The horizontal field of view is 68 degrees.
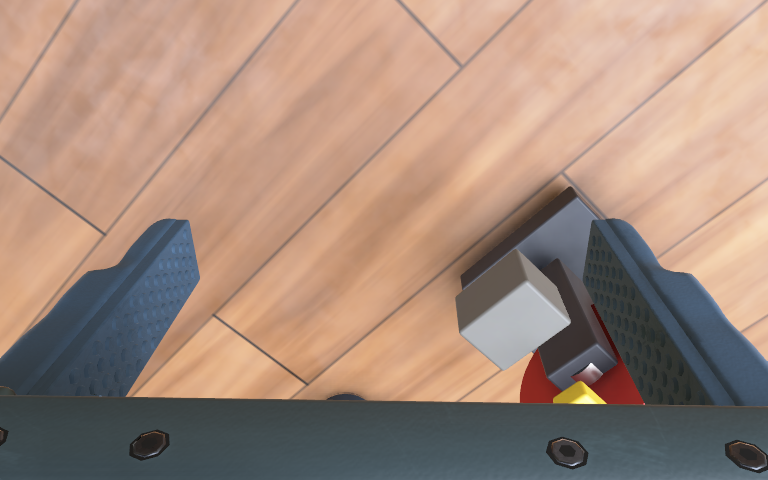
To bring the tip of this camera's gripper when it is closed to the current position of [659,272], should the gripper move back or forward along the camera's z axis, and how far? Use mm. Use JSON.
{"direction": "back", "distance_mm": 35}

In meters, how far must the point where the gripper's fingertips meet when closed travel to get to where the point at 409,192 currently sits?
0.28

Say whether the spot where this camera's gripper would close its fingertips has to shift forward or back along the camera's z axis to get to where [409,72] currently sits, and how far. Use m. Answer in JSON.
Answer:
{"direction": "forward", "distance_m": 0.240}

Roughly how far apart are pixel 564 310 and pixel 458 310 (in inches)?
2.12

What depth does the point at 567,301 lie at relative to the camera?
0.36 m

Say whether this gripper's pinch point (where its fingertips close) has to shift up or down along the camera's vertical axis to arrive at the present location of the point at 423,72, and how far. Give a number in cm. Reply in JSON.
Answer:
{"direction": "up", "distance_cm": 12.0}

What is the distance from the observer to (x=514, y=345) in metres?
0.29

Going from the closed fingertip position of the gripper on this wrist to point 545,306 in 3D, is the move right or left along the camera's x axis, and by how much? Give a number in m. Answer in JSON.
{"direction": "right", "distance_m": 0.078}

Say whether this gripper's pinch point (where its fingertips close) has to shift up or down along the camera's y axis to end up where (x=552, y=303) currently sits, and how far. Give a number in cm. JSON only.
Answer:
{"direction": "down", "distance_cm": 2.8}

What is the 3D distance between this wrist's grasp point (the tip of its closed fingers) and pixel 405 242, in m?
0.30

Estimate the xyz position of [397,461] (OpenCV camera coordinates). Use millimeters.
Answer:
(2, 26, 67)

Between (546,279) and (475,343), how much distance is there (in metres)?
0.05

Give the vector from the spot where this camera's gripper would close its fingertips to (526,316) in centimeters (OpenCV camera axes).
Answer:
(6.9, 3.5, 11.9)

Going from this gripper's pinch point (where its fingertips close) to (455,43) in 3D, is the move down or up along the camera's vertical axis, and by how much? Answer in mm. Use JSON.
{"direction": "up", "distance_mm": 137}

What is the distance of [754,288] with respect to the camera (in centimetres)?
46.8

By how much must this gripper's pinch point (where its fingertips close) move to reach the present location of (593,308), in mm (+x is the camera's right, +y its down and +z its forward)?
(133, 41, 205)

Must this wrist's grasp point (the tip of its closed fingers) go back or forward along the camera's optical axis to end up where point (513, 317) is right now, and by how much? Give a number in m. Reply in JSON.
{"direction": "forward", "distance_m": 0.120}

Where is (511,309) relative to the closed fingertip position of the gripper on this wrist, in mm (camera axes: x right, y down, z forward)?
(61, 31, 118)

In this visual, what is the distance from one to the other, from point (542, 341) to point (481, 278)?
0.150 feet

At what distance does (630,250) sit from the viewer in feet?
0.46
